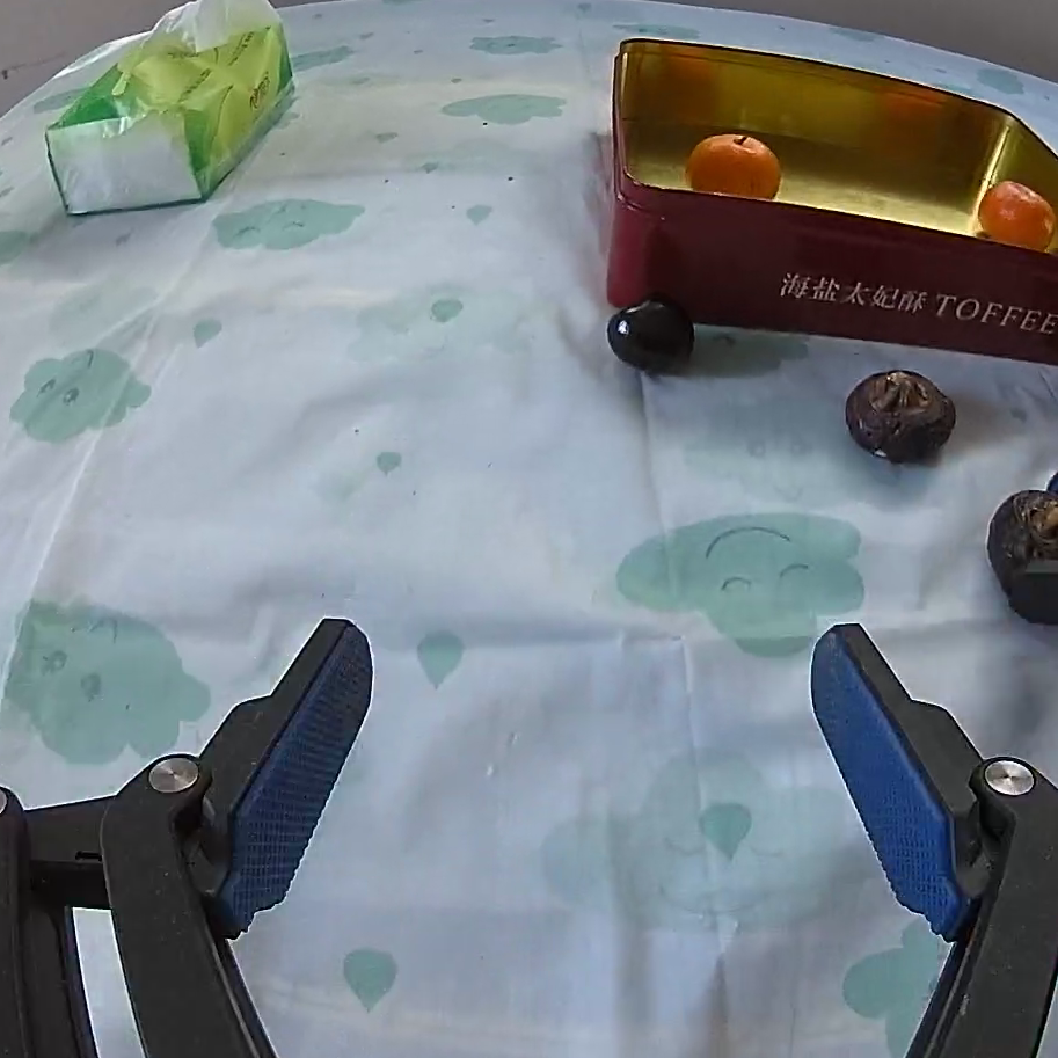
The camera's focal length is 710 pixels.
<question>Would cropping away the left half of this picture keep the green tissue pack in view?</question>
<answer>No.</answer>
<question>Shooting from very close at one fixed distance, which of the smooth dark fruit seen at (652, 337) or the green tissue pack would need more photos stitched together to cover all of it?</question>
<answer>The green tissue pack.</answer>
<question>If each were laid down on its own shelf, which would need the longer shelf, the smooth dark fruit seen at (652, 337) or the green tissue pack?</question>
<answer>The green tissue pack.</answer>
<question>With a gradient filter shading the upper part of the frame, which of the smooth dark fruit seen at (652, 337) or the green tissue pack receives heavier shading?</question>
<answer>The green tissue pack.</answer>
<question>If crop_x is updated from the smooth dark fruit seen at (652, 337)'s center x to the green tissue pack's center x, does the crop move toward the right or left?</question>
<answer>Left.</answer>
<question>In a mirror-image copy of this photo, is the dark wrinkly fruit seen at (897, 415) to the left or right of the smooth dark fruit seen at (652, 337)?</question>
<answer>Left.</answer>
